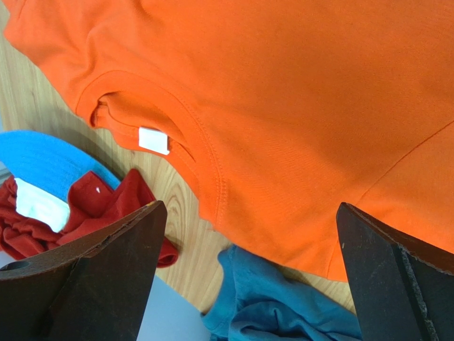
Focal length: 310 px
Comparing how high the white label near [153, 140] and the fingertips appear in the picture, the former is higher.
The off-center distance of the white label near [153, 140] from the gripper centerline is 9.0 centimetres to the left.
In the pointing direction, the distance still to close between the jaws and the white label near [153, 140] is 12.0 centimetres.
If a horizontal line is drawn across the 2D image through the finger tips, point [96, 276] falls below it.
